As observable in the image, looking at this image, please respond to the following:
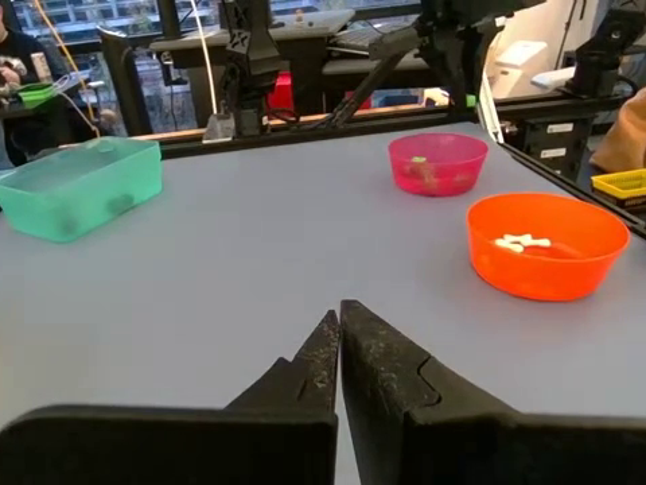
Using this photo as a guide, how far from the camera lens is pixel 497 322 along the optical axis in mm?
338

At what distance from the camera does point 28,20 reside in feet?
8.172

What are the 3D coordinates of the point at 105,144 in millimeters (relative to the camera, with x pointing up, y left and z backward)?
(145, 323, -621)

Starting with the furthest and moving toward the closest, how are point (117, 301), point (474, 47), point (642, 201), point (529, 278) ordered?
point (642, 201)
point (474, 47)
point (117, 301)
point (529, 278)

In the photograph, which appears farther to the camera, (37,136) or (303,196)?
(37,136)

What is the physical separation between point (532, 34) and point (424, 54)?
141.68 inches

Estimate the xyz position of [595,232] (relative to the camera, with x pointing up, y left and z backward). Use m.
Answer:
(0.008, -0.230, -0.388)

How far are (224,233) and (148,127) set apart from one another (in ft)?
6.579

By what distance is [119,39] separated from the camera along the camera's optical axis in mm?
2140

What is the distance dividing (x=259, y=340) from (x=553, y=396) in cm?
19.9

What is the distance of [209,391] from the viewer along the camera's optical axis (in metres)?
0.289

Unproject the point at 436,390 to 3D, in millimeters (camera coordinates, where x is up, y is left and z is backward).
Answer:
(-21, -16, -64)

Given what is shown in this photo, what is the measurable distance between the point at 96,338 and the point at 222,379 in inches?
4.79

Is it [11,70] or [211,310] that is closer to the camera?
[211,310]

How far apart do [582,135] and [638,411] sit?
0.672 metres

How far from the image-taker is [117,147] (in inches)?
24.21

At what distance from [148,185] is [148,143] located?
59 millimetres

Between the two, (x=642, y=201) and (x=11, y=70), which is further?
(x=11, y=70)

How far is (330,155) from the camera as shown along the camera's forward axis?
26.62 inches

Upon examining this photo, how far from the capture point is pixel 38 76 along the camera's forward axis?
212.6cm

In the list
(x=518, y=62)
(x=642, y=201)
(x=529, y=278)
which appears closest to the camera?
(x=529, y=278)

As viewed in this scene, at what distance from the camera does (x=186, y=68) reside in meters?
1.115

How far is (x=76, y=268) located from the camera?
0.431 metres
